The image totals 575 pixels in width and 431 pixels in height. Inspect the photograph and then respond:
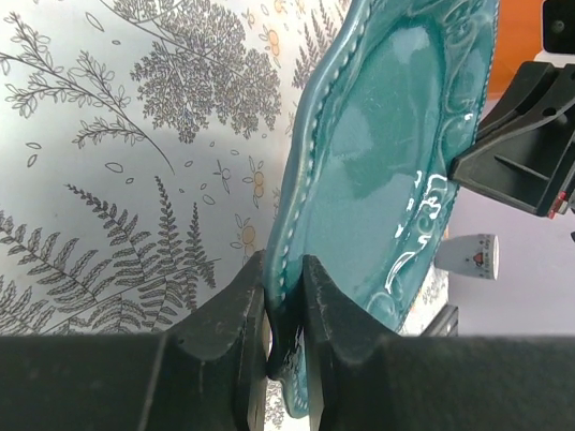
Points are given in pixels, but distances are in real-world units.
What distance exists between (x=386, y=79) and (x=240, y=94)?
9.3cm

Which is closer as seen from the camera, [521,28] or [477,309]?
[521,28]

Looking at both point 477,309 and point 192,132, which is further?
point 477,309

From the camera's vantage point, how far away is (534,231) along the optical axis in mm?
727

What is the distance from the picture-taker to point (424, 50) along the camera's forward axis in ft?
0.663

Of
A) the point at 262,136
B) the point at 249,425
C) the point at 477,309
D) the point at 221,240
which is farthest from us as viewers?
the point at 477,309

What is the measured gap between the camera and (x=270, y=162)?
0.916 ft

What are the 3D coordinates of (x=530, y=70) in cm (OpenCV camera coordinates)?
(17.2, -10.3, 29.3)

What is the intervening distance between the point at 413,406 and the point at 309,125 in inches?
3.63

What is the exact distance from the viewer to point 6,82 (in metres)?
0.143

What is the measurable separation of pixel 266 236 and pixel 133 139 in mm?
114

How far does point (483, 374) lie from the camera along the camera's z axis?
32mm

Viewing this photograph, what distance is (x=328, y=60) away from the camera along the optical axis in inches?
4.59

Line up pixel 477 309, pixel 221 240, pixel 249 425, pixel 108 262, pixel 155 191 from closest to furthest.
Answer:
pixel 249 425, pixel 108 262, pixel 155 191, pixel 221 240, pixel 477 309

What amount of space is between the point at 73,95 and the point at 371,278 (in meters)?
0.178

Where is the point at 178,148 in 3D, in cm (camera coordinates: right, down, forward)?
(-5.4, -3.4, 21.0)

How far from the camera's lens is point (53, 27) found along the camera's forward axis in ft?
0.512

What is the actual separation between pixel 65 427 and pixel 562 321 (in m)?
0.874

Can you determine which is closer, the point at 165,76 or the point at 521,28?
the point at 165,76

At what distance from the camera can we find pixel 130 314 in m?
0.187

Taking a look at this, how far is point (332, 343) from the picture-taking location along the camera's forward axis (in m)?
0.071

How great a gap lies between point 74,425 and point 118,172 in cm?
16.5

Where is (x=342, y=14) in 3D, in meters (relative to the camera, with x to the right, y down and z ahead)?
(0.049, -0.177, 0.368)
